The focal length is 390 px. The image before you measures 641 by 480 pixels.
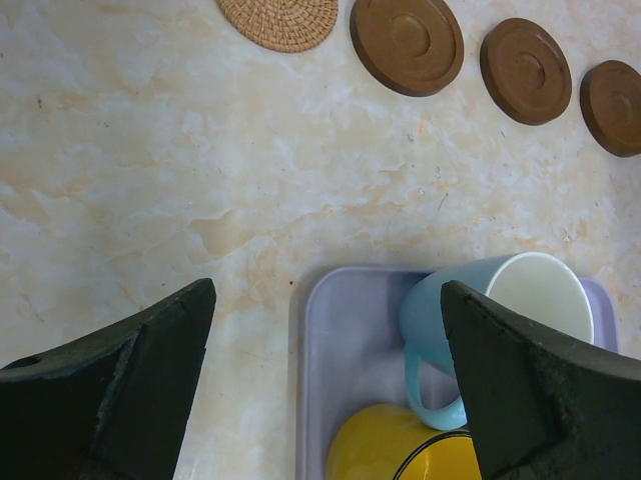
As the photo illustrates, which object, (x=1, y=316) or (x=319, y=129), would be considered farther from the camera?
(x=319, y=129)

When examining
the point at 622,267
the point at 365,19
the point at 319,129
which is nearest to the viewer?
the point at 319,129

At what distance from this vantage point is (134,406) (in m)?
0.089

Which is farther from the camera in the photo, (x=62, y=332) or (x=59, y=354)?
(x=62, y=332)

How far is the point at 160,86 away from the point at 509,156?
30.4 cm

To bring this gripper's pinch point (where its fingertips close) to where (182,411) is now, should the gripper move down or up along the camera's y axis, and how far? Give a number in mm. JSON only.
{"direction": "down", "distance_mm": 33}

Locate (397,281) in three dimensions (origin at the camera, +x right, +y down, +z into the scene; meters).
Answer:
(0.054, 0.031, 0.297)

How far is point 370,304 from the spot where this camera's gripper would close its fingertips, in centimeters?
14.5

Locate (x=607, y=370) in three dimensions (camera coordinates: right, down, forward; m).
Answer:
(0.048, 0.022, 0.066)

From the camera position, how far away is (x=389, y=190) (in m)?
0.314

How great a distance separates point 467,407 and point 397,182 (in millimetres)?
220

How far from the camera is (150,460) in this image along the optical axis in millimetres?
98

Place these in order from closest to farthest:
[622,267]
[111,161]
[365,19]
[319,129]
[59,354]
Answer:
[59,354] < [111,161] < [319,129] < [365,19] < [622,267]

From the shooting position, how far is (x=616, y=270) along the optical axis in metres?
0.394

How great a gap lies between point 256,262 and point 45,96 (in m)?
0.166

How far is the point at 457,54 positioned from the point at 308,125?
0.161m

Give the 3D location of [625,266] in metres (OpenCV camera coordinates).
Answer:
(0.310, 0.027, 0.399)

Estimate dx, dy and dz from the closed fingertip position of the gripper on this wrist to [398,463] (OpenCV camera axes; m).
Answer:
(0.035, 0.091, 0.042)

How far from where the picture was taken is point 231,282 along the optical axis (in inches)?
10.23

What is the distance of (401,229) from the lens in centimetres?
31.2

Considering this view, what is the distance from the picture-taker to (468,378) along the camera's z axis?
12.1 centimetres

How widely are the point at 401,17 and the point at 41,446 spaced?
376 millimetres

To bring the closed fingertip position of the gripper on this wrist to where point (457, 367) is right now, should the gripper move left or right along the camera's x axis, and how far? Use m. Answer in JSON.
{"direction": "right", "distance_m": 0.043}

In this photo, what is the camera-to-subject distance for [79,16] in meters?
0.253

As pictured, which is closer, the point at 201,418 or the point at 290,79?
the point at 201,418

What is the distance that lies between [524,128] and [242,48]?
0.896 ft

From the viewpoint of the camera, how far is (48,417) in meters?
0.062
